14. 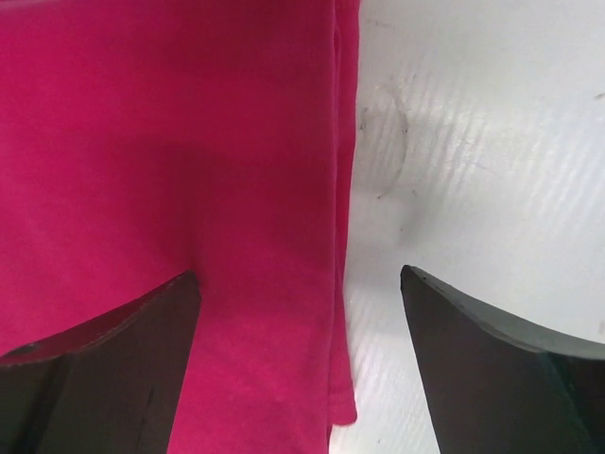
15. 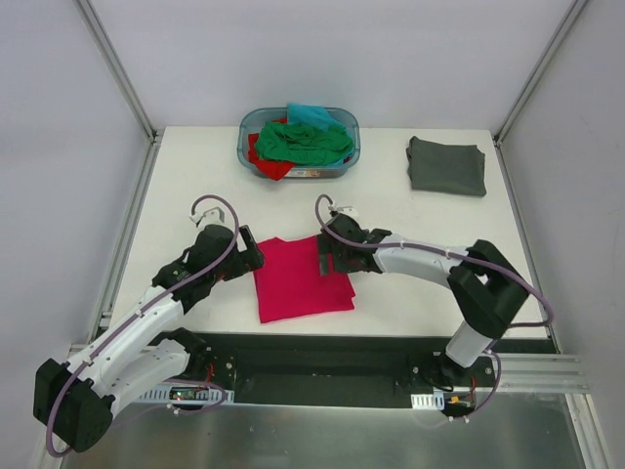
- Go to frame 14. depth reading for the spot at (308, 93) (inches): 5.2
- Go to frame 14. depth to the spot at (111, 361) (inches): 3.2
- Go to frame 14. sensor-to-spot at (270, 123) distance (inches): 5.4
